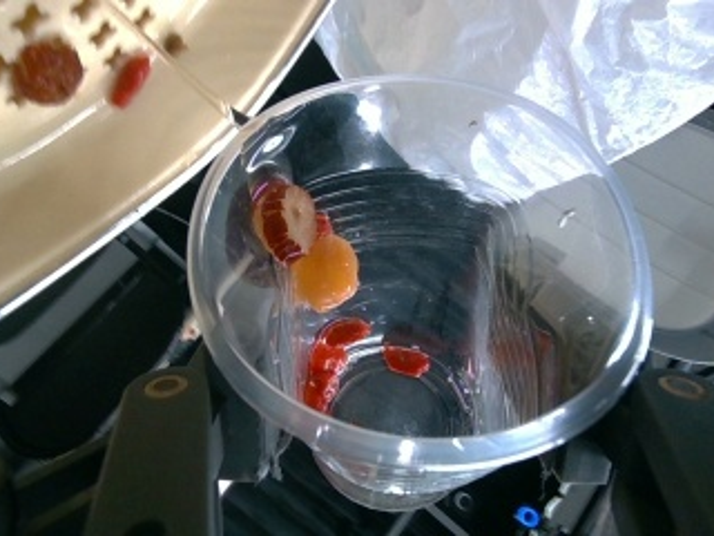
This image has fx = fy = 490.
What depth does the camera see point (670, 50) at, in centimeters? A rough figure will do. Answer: Its depth is about 17 cm.
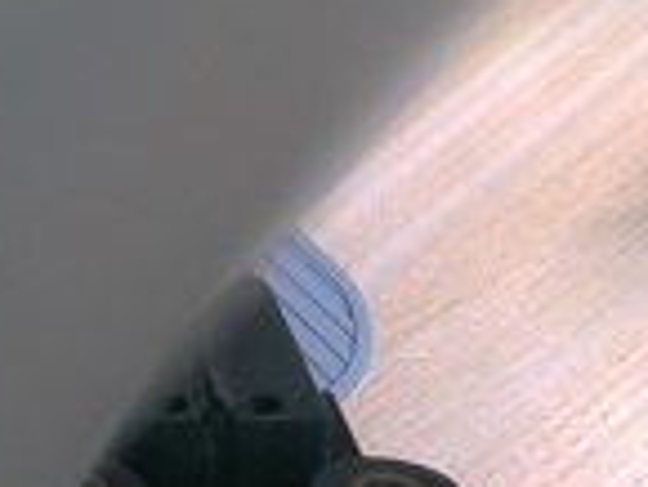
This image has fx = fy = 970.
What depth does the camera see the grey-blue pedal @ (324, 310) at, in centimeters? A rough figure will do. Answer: Its depth is about 12 cm.
